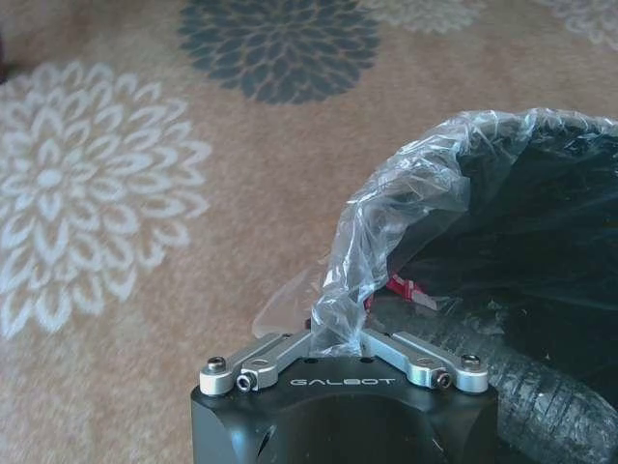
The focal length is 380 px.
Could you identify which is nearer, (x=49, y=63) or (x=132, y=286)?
(x=132, y=286)

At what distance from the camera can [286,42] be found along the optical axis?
70.0 centimetres

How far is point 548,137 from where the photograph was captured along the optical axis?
0.678 ft

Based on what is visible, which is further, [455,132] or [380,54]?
[380,54]

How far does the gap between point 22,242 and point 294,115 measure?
0.43 metres

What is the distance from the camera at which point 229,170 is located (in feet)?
1.89

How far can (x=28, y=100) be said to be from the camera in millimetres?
588

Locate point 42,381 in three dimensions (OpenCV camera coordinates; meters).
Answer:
(-0.310, 0.166, 0.436)

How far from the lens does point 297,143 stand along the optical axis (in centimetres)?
61.1

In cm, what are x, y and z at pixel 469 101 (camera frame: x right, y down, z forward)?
(29.0, -25.0, 69.1)

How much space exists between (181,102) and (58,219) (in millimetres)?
258

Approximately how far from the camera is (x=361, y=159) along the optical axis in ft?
2.01

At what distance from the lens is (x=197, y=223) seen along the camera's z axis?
1.758 feet

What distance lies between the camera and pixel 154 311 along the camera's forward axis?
481mm

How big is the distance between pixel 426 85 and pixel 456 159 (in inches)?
22.82

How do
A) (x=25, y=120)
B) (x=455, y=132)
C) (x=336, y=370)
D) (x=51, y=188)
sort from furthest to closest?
1. (x=25, y=120)
2. (x=51, y=188)
3. (x=455, y=132)
4. (x=336, y=370)

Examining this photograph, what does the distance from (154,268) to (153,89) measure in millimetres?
313

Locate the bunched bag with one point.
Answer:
(387, 243)
